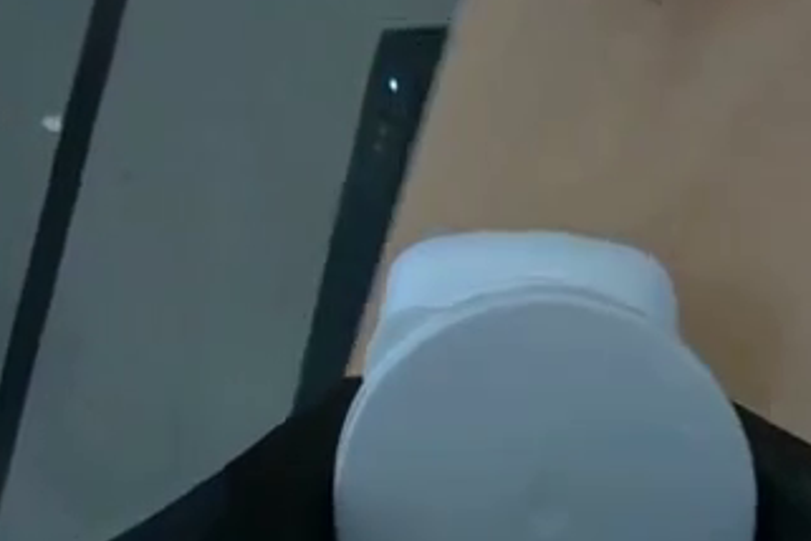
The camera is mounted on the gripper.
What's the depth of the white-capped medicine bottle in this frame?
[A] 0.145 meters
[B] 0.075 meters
B
